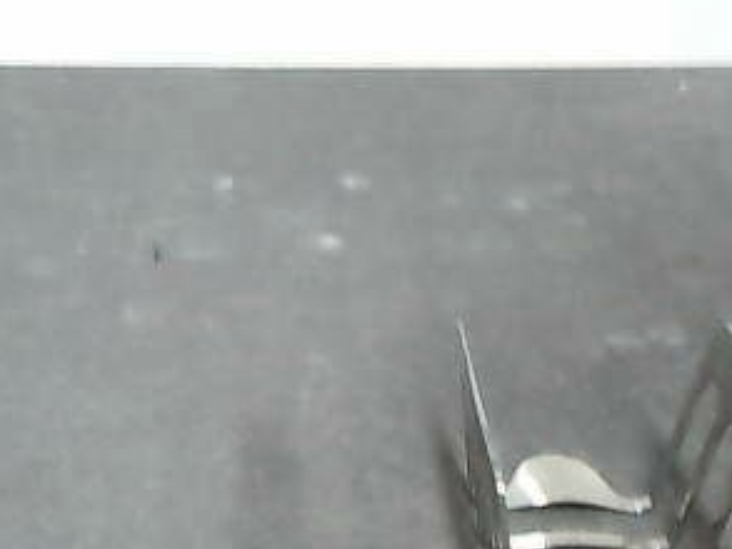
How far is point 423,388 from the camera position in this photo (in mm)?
402

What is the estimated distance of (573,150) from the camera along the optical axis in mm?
628

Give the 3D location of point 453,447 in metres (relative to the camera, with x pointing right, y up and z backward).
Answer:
(0.029, -0.057, -0.370)

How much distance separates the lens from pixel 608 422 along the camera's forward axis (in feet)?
1.272

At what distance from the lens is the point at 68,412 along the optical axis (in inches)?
14.87

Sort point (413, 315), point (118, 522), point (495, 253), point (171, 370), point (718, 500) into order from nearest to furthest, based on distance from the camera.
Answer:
point (118, 522)
point (718, 500)
point (171, 370)
point (413, 315)
point (495, 253)

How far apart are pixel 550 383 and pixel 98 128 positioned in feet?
1.091

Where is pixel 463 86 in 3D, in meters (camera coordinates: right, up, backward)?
(0.059, 0.116, -0.723)

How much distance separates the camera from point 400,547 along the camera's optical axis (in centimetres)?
32.2

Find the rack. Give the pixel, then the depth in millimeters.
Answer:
[633, 542], 329 millimeters

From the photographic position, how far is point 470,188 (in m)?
0.575

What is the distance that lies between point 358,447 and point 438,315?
9.9cm

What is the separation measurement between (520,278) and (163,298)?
150 mm

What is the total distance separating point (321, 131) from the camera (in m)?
0.642

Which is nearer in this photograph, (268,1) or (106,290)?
(106,290)

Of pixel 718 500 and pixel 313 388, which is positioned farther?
pixel 313 388

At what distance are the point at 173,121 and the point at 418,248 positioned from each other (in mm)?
207

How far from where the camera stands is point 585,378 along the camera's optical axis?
1.361 ft
